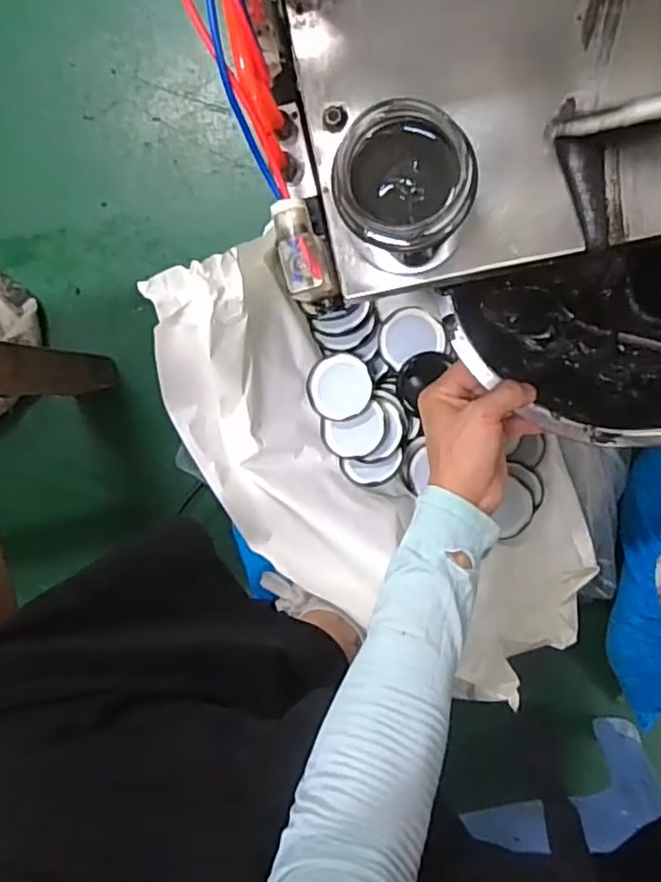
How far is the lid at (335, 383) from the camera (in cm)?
61.7
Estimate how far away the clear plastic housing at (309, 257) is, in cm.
33.3
